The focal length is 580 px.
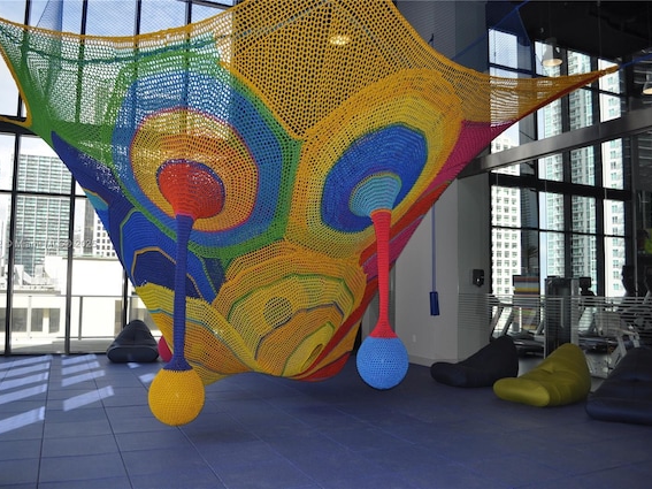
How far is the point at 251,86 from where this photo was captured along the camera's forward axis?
2.97 meters

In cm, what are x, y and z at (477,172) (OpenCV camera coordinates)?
(200, -95, 763)

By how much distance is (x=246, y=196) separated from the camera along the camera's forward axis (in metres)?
3.52

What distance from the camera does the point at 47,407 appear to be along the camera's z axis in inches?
195

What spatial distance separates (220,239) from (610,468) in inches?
111

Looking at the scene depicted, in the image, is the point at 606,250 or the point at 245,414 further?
the point at 606,250

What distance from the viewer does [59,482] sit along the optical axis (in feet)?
10.0

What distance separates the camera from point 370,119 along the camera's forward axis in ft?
10.7

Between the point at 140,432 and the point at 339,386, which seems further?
the point at 339,386

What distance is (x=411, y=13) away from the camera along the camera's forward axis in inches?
254

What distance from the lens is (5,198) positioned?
8492mm

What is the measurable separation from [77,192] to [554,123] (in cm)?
686

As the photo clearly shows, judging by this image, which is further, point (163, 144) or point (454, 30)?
point (454, 30)

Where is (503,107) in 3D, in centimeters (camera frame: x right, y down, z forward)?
(116, -90, 379)

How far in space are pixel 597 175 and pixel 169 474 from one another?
5149 millimetres

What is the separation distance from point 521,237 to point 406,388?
2.43 m

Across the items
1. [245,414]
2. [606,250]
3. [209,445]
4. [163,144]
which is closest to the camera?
[163,144]

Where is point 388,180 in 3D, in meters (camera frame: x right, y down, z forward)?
(0.37, -0.39, 3.47)

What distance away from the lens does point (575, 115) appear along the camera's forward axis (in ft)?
21.0

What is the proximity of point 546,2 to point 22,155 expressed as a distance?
7.57 m

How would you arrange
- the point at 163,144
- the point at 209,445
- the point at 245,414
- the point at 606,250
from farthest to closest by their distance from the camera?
the point at 606,250, the point at 245,414, the point at 209,445, the point at 163,144

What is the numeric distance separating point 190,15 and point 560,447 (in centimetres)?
394

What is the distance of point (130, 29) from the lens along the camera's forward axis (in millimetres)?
3148
